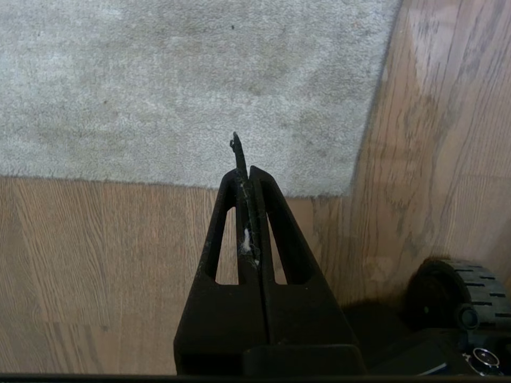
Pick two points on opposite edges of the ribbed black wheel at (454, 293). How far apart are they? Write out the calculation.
Actual size ≈ 13.5 cm
Edges: (406, 293), (506, 295)
Size in pixels = √((506 − 406)² + (295 − 293)²) = 100 px
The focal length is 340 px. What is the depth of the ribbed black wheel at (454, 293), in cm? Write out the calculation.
Distance = focal length × actual size ÷ size in pixels = 340 × 13.5 ÷ 100 = 45.9 cm
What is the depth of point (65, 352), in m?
0.652
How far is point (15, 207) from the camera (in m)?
0.519
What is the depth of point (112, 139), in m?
0.456
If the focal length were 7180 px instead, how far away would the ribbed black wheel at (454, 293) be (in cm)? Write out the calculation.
Distance = focal length × actual size ÷ size in pixels = 7180 × 13.5 ÷ 100 = 969.3 cm
